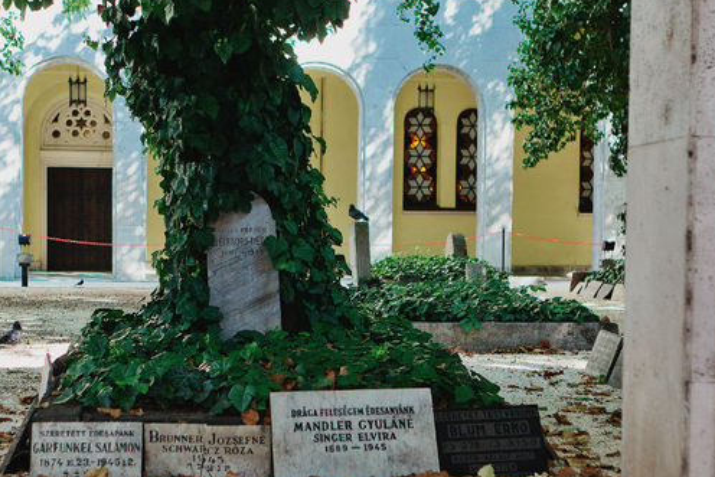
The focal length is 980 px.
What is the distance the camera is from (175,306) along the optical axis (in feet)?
21.2

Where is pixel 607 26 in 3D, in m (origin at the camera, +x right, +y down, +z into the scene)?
(2.70, -2.29, 10.82)

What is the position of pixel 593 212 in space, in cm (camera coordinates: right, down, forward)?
(561, -61, 2379)

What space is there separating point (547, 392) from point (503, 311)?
10.1 feet

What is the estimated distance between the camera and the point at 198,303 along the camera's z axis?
21.0 ft

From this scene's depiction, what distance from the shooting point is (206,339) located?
19.7 ft

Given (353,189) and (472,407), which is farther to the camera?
(353,189)

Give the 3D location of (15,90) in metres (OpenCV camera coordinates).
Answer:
(-7.42, -3.22, 20.75)

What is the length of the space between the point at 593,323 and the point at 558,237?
14032mm

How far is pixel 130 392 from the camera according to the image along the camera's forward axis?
5065 mm

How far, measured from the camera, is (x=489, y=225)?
74.1 feet

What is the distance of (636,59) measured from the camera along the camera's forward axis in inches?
136

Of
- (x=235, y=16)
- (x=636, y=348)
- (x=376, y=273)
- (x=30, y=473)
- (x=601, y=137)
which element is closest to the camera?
(x=636, y=348)

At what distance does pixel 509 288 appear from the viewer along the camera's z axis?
42.0ft

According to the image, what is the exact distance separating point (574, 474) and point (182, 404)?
2.09 meters

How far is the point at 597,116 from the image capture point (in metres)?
13.7

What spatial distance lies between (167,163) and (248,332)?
1400 millimetres

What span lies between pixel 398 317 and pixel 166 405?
3.65 metres

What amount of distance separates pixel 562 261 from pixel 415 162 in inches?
173

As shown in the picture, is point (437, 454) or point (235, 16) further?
point (235, 16)

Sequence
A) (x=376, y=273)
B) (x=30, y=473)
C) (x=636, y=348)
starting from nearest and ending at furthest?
(x=636, y=348) < (x=30, y=473) < (x=376, y=273)

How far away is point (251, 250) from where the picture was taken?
650 centimetres

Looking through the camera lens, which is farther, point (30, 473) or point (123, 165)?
point (123, 165)
